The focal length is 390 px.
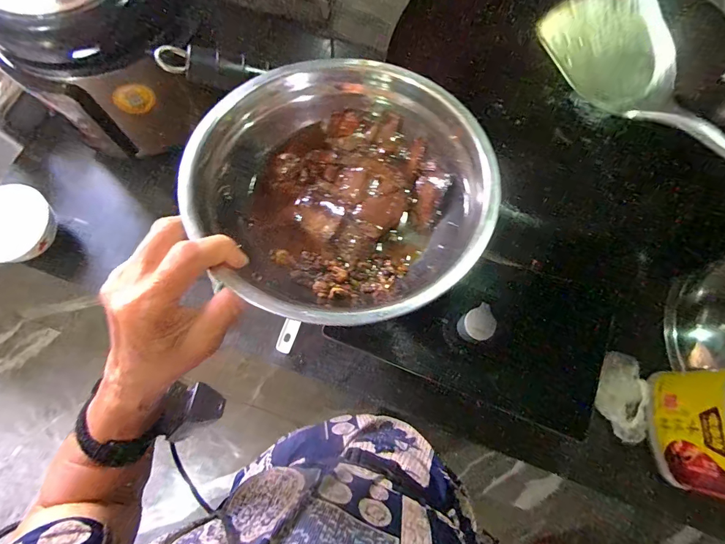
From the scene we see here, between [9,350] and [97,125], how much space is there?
1.38 metres

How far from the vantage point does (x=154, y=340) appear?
0.22m

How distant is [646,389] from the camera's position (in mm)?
547

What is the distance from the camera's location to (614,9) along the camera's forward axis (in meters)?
0.27

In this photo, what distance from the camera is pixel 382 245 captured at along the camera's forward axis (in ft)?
0.98

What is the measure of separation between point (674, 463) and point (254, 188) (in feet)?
2.02

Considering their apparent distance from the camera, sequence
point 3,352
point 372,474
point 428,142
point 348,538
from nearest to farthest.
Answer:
point 348,538 < point 428,142 < point 372,474 < point 3,352

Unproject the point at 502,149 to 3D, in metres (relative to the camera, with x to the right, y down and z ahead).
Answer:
(0.192, -0.168, 0.533)

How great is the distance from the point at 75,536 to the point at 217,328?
18.8 cm

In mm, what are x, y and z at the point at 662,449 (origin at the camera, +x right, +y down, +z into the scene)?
(402, 238, 520)

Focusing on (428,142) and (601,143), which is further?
(601,143)

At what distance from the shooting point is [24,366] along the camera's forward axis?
1.44 meters

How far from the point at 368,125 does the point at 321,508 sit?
0.30 m

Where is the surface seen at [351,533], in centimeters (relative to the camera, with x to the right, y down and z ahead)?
(-0.7, 18.0, 26.7)

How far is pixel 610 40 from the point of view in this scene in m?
0.27

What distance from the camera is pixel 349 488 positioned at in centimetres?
32.1

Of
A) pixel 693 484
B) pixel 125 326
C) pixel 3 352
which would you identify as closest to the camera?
pixel 125 326

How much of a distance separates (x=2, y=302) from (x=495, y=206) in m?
1.86

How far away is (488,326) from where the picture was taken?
1.485 feet

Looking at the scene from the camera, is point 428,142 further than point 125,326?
Yes

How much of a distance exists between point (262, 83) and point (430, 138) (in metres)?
0.14

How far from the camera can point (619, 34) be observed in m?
0.27
